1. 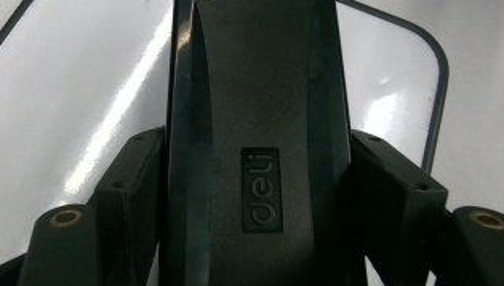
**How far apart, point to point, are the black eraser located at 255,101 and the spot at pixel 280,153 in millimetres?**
14 mm

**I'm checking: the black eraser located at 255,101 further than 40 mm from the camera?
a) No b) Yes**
b)

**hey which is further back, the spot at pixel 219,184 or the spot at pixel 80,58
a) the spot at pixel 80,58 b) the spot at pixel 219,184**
a)

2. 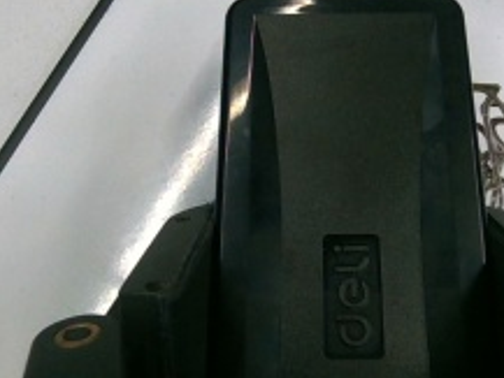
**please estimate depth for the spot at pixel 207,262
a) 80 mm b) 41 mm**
a)

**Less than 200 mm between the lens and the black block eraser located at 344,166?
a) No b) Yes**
b)

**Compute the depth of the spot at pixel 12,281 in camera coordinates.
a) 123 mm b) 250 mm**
a)

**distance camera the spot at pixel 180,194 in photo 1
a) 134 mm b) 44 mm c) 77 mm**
c)

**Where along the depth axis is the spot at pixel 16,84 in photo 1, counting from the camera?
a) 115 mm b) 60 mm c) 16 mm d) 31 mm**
a)

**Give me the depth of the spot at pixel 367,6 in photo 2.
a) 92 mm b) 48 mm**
a)

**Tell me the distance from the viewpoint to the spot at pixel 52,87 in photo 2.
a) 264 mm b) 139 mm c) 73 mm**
b)

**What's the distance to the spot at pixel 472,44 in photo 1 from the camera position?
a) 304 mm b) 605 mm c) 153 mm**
c)

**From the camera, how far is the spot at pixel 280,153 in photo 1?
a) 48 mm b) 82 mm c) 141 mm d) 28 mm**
b)

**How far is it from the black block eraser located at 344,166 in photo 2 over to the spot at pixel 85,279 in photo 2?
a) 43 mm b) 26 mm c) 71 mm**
c)

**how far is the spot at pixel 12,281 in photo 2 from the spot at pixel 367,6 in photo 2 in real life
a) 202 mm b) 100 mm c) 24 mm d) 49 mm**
b)

